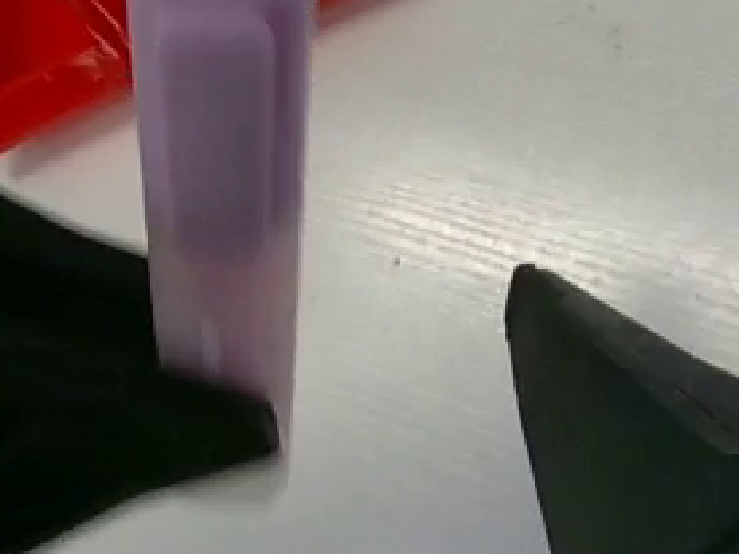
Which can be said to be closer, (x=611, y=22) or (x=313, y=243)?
(x=611, y=22)

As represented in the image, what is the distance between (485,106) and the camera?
0.403m

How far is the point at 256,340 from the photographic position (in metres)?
0.171

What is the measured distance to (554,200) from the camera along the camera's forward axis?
15.20 inches

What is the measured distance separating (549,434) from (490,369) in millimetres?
258

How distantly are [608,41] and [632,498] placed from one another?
0.300m

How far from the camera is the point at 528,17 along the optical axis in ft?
1.305

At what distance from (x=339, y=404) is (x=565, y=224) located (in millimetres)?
111

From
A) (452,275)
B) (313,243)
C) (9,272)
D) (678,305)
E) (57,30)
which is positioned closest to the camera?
(9,272)

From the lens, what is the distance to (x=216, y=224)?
151 mm

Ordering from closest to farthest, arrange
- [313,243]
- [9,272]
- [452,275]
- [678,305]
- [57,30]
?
[9,272]
[678,305]
[452,275]
[313,243]
[57,30]

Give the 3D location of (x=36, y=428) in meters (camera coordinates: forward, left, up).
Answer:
(0.174, 0.056, -0.025)

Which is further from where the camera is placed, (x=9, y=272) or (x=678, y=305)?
(x=678, y=305)

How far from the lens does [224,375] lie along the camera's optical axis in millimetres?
176

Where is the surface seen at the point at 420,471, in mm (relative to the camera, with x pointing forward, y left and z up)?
(400, -17, -70)

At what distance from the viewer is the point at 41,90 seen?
1.520 ft

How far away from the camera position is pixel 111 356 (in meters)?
0.170

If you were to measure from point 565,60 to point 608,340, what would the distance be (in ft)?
0.947

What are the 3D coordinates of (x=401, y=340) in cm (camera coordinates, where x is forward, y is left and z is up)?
(40.9, -1.1, -2.3)

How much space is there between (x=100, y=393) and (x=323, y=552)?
10.22 inches

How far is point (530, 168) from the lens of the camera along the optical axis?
0.391m

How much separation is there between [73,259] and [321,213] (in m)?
0.259
